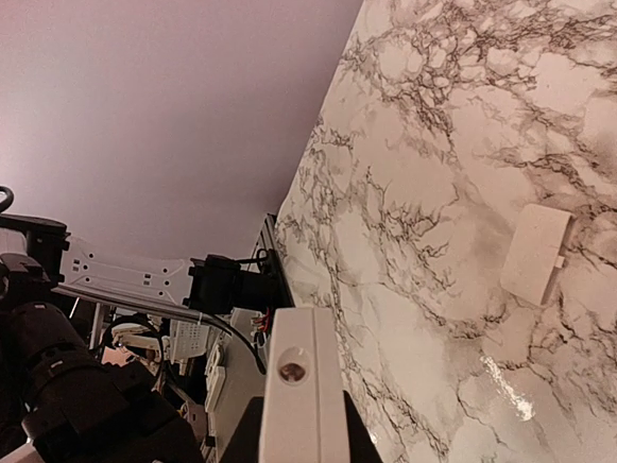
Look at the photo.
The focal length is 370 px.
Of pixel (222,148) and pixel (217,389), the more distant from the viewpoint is pixel (217,389).
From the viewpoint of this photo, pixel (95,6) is 480 mm away.
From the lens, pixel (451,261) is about 260 mm away.
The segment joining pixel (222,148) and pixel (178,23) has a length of 247 mm.
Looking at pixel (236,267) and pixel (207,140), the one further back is pixel (207,140).
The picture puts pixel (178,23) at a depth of 536 mm.
